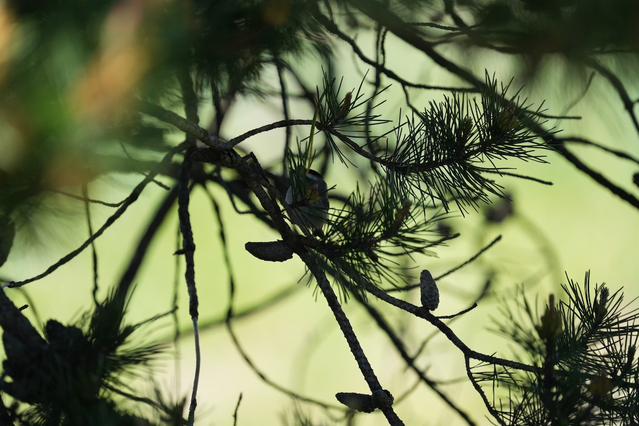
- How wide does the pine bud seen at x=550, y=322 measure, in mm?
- About 19 millimeters
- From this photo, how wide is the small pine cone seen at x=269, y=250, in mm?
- About 18 millimeters
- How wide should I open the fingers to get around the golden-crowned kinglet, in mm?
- About 37 millimeters
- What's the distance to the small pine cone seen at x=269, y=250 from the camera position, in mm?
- About 783 millimeters
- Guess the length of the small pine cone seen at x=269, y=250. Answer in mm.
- About 44 millimeters
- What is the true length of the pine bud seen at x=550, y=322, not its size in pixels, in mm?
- About 38 millimeters
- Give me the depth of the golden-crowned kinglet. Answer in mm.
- About 774 millimeters
